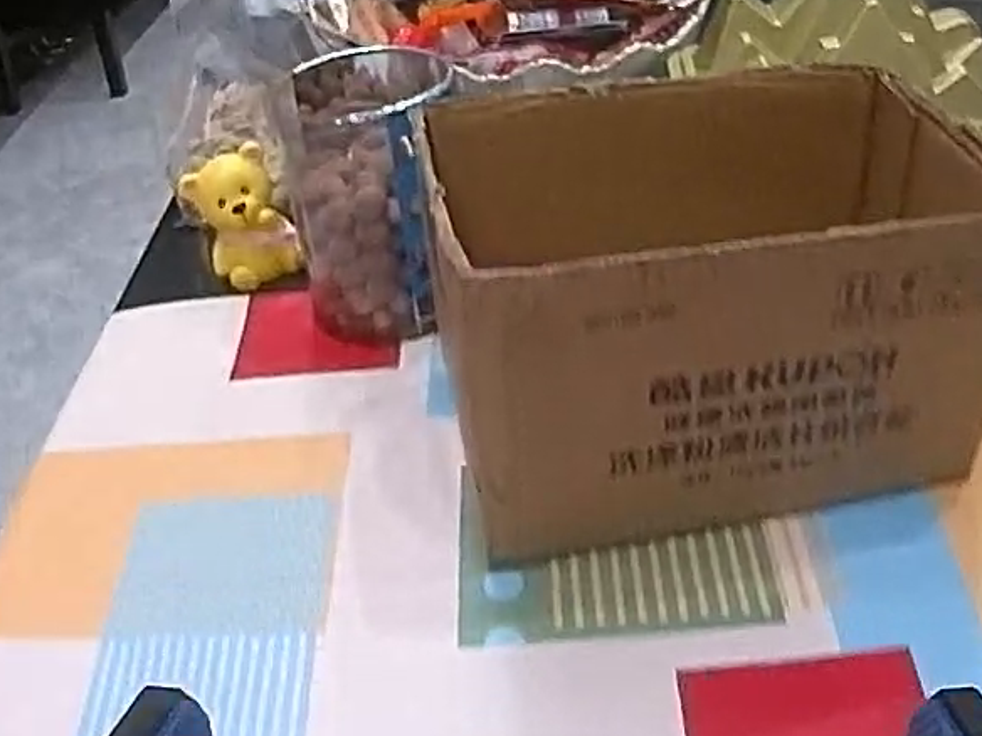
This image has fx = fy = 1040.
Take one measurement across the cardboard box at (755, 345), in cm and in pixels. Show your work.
True span ≈ 20.4 cm
Endpoints: (708, 80), (785, 512)
Span in pixels = √((785 − 708)² + (512 − 80)²) = 439 px
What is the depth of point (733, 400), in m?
0.398
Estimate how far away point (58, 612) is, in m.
0.430
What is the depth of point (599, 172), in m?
0.481
